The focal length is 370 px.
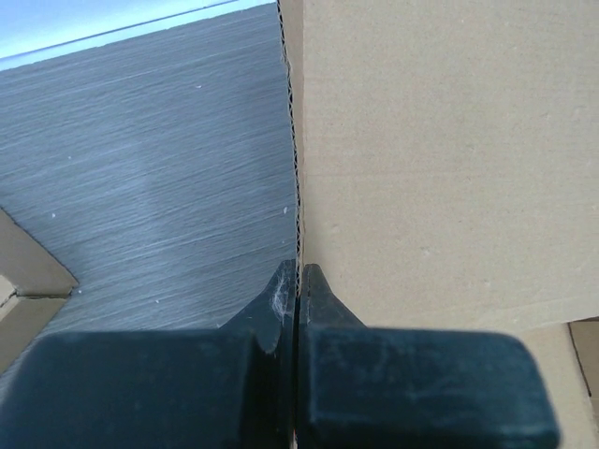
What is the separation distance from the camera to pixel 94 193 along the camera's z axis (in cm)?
32.1

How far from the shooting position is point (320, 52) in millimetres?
202

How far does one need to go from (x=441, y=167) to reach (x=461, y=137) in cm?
2.1

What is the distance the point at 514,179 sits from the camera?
0.213m

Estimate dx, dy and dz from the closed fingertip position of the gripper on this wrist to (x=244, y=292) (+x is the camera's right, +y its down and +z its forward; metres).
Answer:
(-0.044, 0.038, 0.156)

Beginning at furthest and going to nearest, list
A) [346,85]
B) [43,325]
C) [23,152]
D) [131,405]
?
[23,152] → [43,325] → [346,85] → [131,405]

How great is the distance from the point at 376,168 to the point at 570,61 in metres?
0.140

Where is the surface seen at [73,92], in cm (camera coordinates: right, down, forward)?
(-21.3, -12.6, 34.1)

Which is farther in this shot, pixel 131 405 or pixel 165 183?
pixel 165 183

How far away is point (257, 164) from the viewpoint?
0.329 m

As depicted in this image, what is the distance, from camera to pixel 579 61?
22.3 centimetres

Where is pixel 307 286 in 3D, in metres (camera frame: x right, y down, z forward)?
(0.002, 0.019, 0.116)

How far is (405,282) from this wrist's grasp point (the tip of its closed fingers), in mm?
103

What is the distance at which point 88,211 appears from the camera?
1.043 ft

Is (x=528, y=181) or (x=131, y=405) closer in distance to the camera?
(x=131, y=405)

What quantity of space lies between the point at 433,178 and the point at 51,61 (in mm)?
368

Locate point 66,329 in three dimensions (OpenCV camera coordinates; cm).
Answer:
(-19.1, 8.5, 29.7)

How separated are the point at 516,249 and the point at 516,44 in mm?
122

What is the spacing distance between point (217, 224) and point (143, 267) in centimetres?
7.1

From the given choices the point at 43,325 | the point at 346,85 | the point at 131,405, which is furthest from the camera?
the point at 43,325

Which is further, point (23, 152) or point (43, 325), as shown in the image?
point (23, 152)

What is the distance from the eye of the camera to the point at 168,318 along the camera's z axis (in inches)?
11.81

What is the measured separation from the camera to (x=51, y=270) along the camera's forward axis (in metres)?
0.289

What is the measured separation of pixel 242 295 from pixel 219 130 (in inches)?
5.92

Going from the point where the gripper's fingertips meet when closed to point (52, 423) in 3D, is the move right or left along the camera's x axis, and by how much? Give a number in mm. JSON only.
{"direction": "left", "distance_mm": 18}

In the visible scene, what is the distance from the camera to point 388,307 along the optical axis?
23.3 centimetres

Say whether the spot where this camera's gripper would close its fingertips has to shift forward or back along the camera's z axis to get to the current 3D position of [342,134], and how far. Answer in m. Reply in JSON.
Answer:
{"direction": "forward", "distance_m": 0.056}
